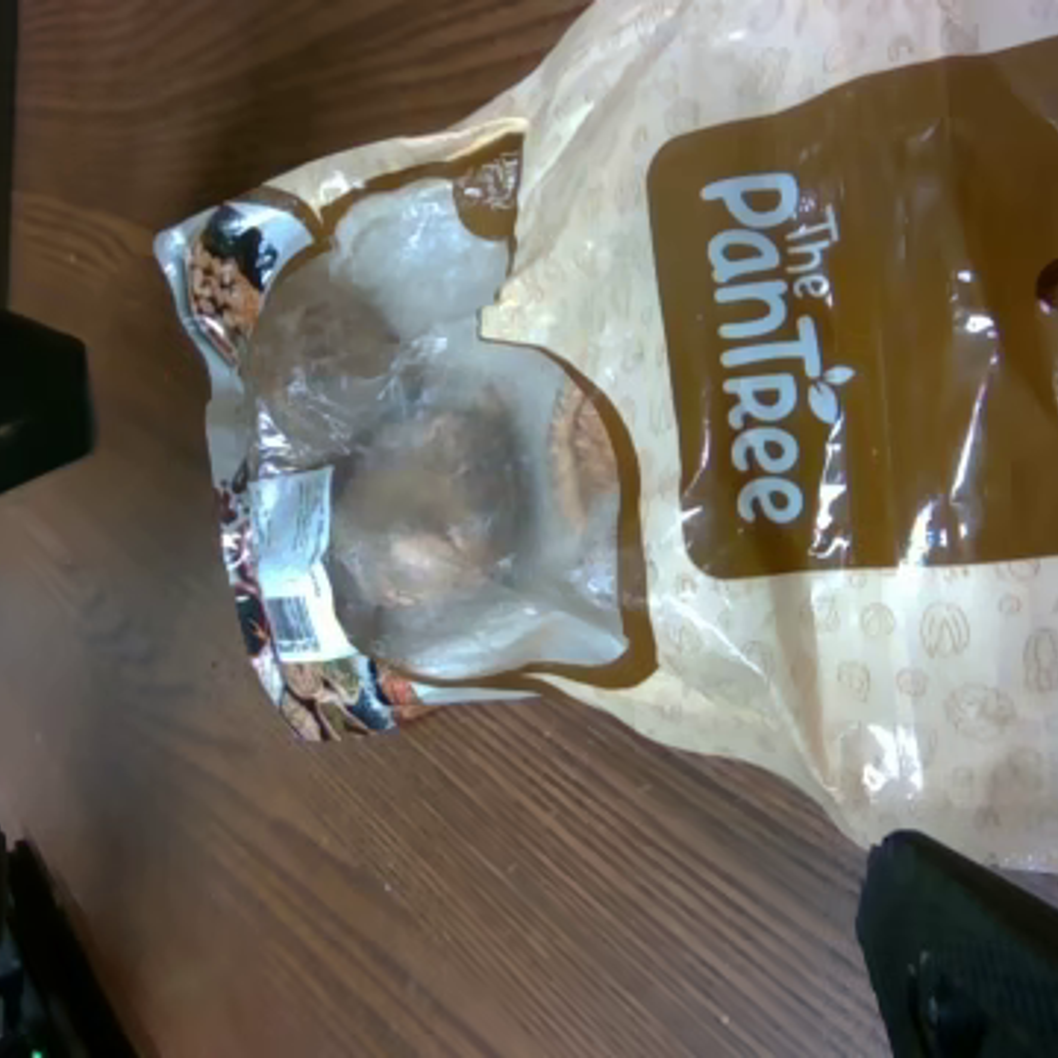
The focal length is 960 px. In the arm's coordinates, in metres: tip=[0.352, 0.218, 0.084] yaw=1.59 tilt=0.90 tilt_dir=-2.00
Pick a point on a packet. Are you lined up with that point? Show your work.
Packet: pixel (703, 412)
Spot straight below the gripper: (819, 730)
Error right in the picture ~ -0.017 m
Error up in the picture ~ 0.048 m
Picture right, in the arm's axes = (cos(yaw), sin(yaw)) = (cos(1.59), sin(1.59)) = (-0.019, 1.000)
Picture up, in the arm's axes = (-sin(yaw), cos(yaw)) = (-1.000, -0.019)
Move = error right * picture right + error up * picture up = -0.017 * (-0.019, 1.000) + 0.048 * (-1.000, -0.019) = (-0.048, -0.018) m
Target = tip + move = (0.352, 0.218) + (-0.048, -0.018) = (0.304, 0.200) m
Distance to move = sqrt((-0.048)**2 + (-0.018)**2) = 0.051 m
Lined up (within 0.02 m)? 0.051 >= 0.02, so no
